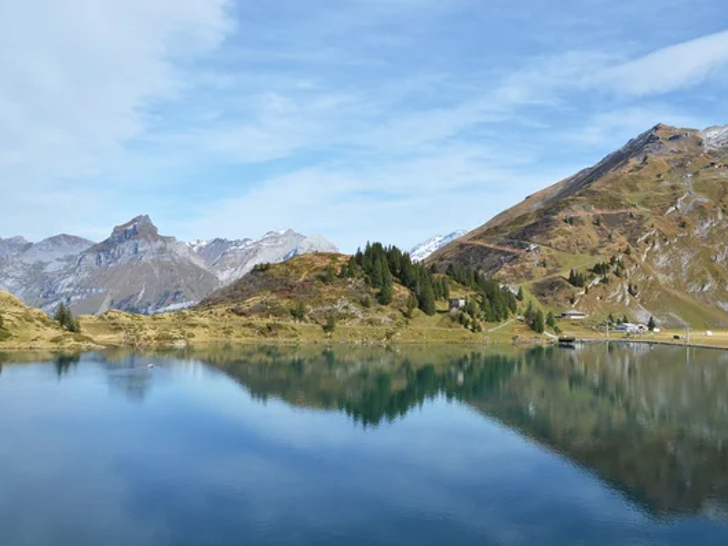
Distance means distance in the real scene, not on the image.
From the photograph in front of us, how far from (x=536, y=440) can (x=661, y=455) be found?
13.9 meters

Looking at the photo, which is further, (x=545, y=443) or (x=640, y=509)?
(x=545, y=443)

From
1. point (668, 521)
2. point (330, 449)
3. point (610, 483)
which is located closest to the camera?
point (668, 521)

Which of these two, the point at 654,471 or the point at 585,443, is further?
the point at 585,443

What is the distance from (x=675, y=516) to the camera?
48.6m

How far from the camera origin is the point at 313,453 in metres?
68.2

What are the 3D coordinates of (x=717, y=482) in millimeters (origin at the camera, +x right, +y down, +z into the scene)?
(32655, 19347, 56617)

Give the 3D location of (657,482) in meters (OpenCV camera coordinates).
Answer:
(27.27, 19.50, 57.08)

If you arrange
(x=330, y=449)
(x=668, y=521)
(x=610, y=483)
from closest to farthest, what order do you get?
(x=668, y=521) < (x=610, y=483) < (x=330, y=449)

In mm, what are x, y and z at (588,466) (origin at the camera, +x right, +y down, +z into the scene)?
(22820, 19777, 62453)

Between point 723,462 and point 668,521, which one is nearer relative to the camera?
point 668,521

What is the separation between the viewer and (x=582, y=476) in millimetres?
59213

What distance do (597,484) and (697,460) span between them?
15.3 meters

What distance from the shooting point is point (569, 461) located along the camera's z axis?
212 feet

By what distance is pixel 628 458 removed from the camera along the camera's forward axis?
6539 centimetres

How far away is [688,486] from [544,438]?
21.5 meters

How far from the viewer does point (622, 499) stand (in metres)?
52.3

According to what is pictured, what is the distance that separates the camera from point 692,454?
66.6 meters

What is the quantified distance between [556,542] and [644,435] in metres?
40.0

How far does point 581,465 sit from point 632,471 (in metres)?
4.83

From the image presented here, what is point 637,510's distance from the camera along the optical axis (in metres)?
49.8

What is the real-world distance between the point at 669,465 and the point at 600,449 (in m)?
8.51

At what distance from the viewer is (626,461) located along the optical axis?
64.2m
